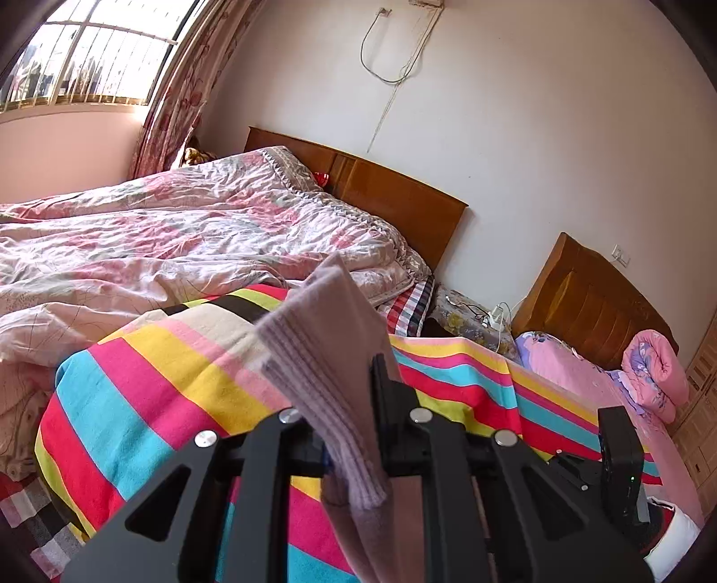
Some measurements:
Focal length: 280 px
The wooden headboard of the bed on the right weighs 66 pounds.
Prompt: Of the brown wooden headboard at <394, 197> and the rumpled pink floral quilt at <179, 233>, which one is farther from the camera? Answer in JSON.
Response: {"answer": "brown wooden headboard"}

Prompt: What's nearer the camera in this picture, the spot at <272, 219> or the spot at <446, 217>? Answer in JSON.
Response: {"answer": "spot at <272, 219>"}

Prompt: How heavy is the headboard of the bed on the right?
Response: 66 pounds

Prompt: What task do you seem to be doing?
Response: Handling a piece of clothing or fabric

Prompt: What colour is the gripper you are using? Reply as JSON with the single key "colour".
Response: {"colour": "black"}

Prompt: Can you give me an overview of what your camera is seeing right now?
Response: I'm in a bedroom with two beds that have brown wooden headboards, one covered with a rumpled floral quilt and the other with pink bedding. In front of me is brightly striped fabric, and my black gripper is around a pale pink piece of fabric with a ribbed edge. There is a window with bars and a patterned curtain at the upper left.

